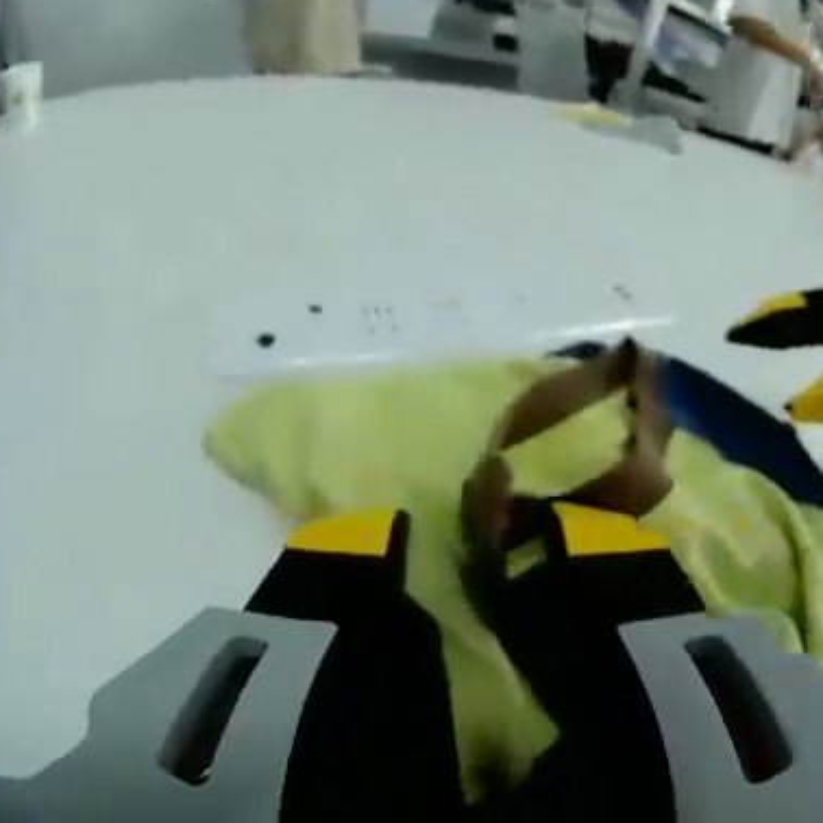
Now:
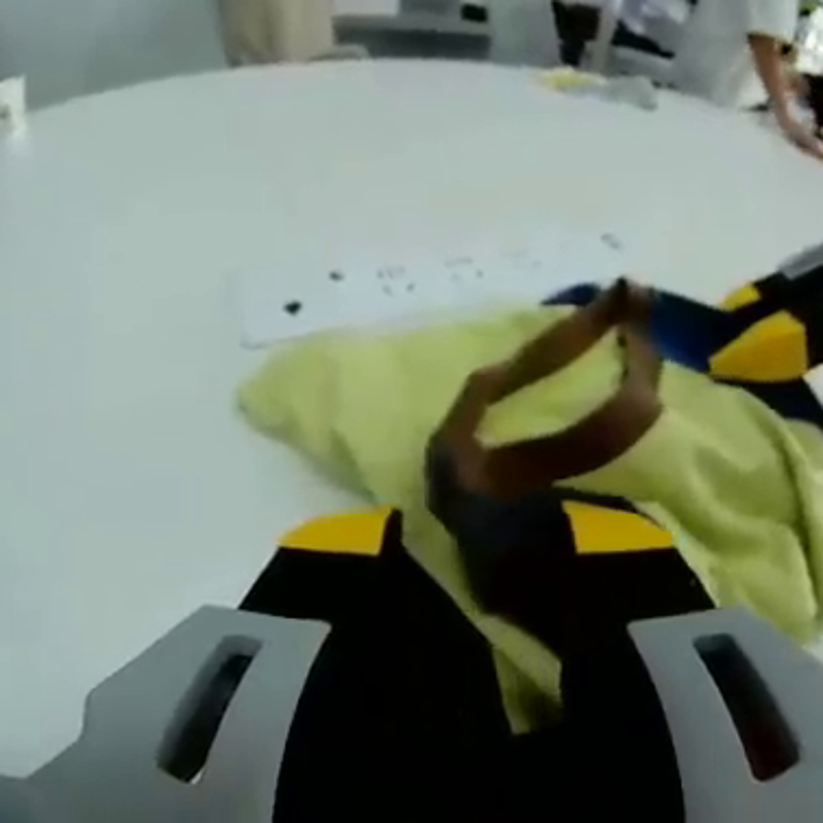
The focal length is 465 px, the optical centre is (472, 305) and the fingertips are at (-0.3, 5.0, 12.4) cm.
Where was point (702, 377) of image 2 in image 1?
[712, 450]
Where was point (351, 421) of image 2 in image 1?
[328, 471]
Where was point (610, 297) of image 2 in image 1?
[618, 356]
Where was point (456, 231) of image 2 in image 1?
[453, 273]
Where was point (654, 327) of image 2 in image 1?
[663, 392]
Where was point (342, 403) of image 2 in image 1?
[319, 452]
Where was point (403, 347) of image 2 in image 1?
[389, 393]
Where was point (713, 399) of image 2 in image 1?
[722, 476]
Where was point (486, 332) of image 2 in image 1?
[482, 381]
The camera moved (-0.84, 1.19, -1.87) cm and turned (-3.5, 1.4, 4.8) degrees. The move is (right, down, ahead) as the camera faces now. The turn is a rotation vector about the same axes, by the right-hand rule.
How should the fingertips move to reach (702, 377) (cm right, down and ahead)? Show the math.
Same point in image 1: (712, 450)
Lens distortion: too large to triangulate
Depth by eye ≈ 18.9 cm
Right of the camera ≈ 10.4 cm
Down from the camera ≈ 3.2 cm
Offset = (right, down, depth) - fingertips = (10.4, 3.2, 18.9) - (-0.3, 5.0, 12.4) = (10.7, -1.8, 6.5) cm
Between the fingers? no
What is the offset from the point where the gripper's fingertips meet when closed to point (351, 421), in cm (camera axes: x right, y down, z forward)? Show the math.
Same point in image 1: (328, 471)
Lens distortion: too large to triangulate
Depth by eye ≈ 16.7 cm
Right of the camera ≈ -4.5 cm
Down from the camera ≈ 4.3 cm
Offset = (right, down, depth) - fingertips = (-4.5, 4.3, 16.7) - (-0.3, 5.0, 12.4) = (-4.2, -0.7, 4.3) cm
Between the fingers? no
